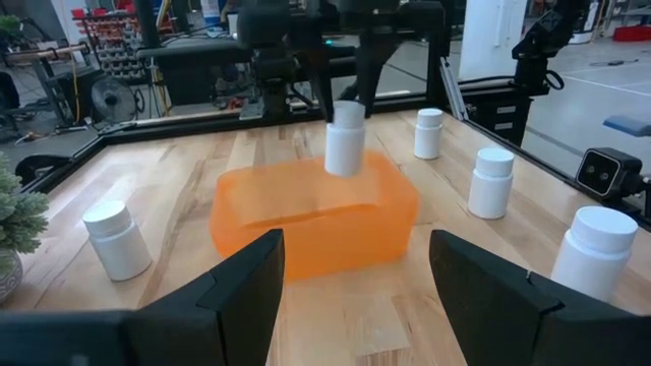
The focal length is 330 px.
Switching this landscape shot to portrait by rotating it 90 degrees to the right, is the bottle at (593, 257) below or above the green plant at (23, 223)?

Below

If the image were rotated 180 degrees, which side would the green plant at (23, 223) be on, right or left?

Right

Does the bottle at (593, 257) appear somewhere other than right of the photo's centre?

No

